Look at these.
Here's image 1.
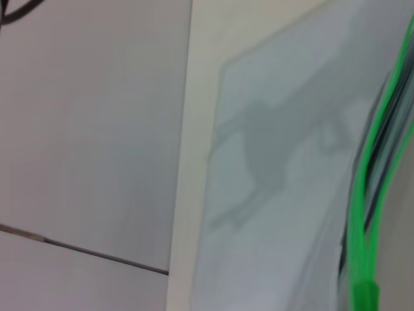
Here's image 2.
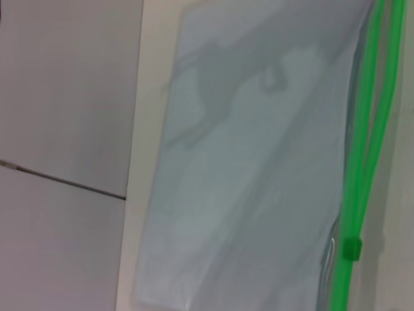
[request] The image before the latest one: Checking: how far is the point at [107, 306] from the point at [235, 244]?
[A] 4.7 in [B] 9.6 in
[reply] A
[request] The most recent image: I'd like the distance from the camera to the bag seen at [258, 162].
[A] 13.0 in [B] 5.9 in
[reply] A
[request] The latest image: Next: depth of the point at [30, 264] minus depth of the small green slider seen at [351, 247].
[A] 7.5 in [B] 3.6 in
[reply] B
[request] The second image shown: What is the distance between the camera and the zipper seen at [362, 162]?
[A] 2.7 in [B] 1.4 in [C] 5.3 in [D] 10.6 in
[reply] D
